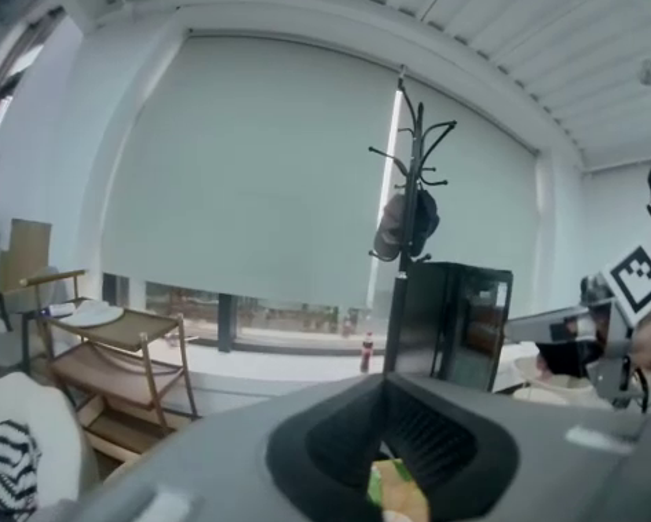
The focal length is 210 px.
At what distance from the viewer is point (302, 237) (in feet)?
3.728

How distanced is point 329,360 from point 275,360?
31.3cm

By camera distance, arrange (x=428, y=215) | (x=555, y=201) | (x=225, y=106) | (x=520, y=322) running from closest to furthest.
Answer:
(x=520, y=322), (x=428, y=215), (x=225, y=106), (x=555, y=201)

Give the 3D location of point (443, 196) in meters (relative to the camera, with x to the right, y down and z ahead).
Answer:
(0.787, -0.457, 1.224)

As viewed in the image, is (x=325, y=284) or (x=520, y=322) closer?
(x=520, y=322)

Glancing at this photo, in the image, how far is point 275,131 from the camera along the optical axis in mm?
1109

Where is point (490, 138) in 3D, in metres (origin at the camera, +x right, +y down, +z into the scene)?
(1.363, -1.112, 1.281)

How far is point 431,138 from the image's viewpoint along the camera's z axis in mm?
1210

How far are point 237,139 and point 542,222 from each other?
262.5cm

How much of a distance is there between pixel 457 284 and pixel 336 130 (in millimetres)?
1103

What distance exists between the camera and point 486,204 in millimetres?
1272

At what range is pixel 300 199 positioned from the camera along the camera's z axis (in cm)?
113.2

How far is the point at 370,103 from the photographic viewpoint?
3.845ft

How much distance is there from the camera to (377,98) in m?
1.176

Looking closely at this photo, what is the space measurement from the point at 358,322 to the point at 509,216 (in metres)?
1.565

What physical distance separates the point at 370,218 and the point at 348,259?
0.278 m

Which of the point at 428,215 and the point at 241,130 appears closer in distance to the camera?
the point at 428,215

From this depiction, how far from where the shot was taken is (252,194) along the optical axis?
110.3 centimetres

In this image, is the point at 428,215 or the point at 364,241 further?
the point at 364,241

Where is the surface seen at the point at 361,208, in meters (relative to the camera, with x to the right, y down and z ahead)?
(0.201, -0.307, 1.173)

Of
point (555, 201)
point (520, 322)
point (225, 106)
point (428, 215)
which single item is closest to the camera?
point (520, 322)

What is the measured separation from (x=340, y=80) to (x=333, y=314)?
1.545m

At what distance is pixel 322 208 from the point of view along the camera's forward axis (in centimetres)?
114.8
